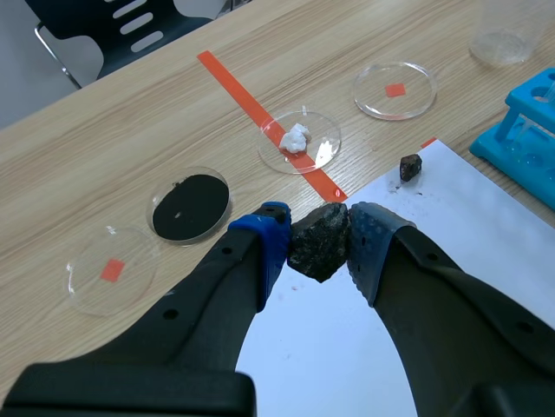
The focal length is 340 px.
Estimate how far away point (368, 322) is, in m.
0.27
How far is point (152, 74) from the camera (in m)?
0.47
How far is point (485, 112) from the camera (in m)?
0.35
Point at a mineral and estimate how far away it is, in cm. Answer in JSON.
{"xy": [318, 254], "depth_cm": 12.7}
